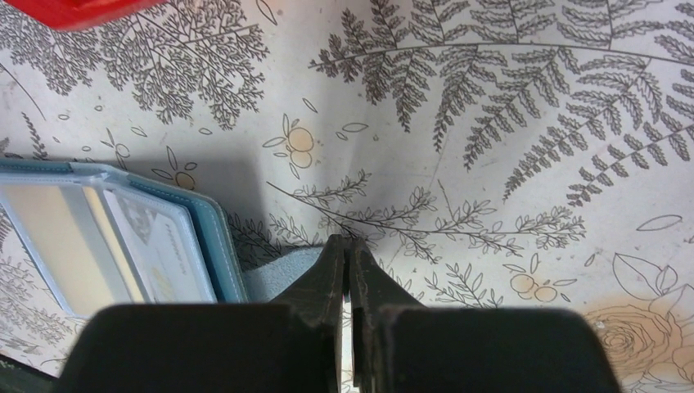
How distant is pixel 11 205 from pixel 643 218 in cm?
27.9

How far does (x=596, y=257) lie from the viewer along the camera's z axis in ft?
0.427

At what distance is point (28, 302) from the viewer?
237 millimetres

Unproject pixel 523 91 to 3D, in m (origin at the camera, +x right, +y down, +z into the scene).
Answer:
(0.054, -0.034, 0.110)

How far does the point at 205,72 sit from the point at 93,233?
0.346 ft

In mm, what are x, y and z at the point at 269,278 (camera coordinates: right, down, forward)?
(-38, 37, 167)

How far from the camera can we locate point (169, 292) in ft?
0.539

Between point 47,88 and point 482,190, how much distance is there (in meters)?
0.185

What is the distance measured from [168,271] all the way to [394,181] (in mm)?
105

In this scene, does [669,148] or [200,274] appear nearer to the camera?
[669,148]

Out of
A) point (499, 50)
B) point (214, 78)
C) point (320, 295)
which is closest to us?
point (320, 295)

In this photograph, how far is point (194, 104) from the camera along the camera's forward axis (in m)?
0.138

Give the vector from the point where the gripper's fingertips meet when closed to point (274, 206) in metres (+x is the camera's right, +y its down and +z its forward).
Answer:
(-0.032, -0.016, 0.003)

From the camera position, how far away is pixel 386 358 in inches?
1.38

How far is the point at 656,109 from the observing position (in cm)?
10.4

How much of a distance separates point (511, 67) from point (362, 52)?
0.046 metres

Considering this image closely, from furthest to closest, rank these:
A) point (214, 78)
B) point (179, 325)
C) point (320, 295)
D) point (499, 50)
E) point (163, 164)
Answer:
1. point (163, 164)
2. point (214, 78)
3. point (499, 50)
4. point (320, 295)
5. point (179, 325)

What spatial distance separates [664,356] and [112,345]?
0.194m

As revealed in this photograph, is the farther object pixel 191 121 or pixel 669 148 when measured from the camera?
pixel 191 121

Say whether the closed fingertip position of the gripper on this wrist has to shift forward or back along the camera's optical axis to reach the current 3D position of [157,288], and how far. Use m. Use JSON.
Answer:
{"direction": "forward", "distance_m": 0.021}

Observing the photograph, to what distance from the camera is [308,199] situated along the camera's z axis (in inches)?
5.79

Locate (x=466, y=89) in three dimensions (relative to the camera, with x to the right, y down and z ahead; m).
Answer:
(0.037, -0.036, 0.114)

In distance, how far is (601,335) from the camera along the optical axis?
14.5 cm

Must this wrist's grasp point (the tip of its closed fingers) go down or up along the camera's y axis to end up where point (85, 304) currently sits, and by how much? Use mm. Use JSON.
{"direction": "down", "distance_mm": 45}

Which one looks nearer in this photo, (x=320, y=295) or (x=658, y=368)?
(x=320, y=295)

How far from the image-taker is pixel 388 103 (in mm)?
122

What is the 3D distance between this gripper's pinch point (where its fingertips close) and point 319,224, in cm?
1.5
